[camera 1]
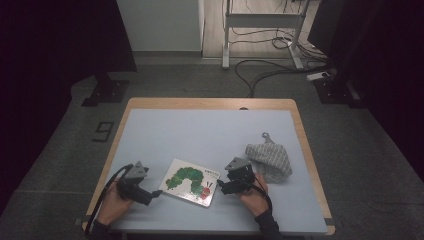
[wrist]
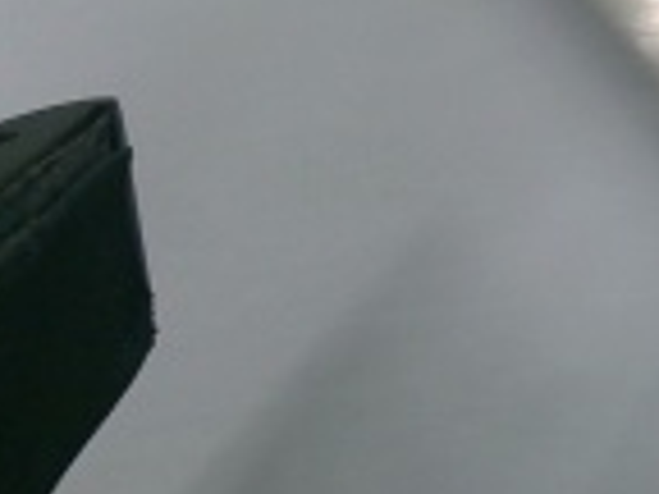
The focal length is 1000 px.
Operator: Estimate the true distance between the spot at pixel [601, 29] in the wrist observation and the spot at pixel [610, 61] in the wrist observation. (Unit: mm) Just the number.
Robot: 5
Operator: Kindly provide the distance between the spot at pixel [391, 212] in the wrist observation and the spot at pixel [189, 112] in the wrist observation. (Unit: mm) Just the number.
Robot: 32
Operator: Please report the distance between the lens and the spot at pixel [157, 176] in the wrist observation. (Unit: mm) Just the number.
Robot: 142
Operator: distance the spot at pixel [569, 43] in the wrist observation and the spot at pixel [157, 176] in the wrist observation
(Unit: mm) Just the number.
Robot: 59
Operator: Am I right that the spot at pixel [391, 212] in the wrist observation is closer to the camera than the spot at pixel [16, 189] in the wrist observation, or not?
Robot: No.
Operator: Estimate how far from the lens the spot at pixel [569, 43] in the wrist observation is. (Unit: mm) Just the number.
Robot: 134
